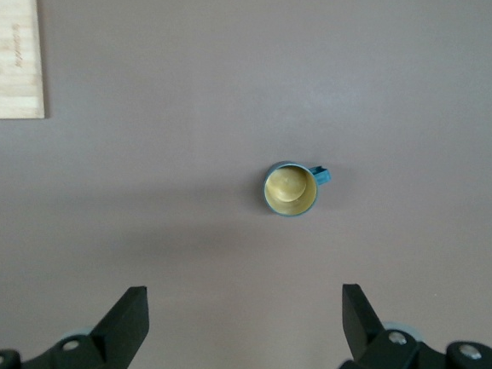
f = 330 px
Query: How about the cup, does it exceed 7 inches across? Reply YES or NO.
Result: NO
Query: What's the 3D distance the bamboo cutting board near (18, 92) to the cup near (291, 185)? Use inches. Number only.
Result: 19.6
Query: What's the camera depth reading for the bamboo cutting board? Use inches. Number only.
Result: 22.1
